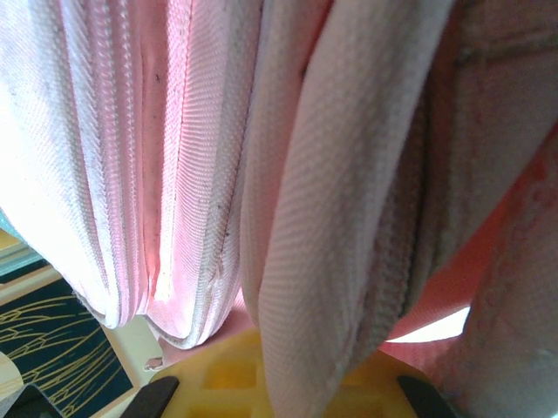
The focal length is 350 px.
The distance from the camera to the spot at pixel (14, 248) is 78.1 cm.
For the spot at pixel (72, 296) versus the spot at pixel (499, 372), the deeper object is the spot at pixel (72, 296).
Of the pair the spot at pixel (457, 397) and the spot at pixel (131, 374), the one farther out is the spot at pixel (131, 374).
The vector from the spot at pixel (462, 171) to the spot at pixel (499, 372) has a length of 3.9 cm.
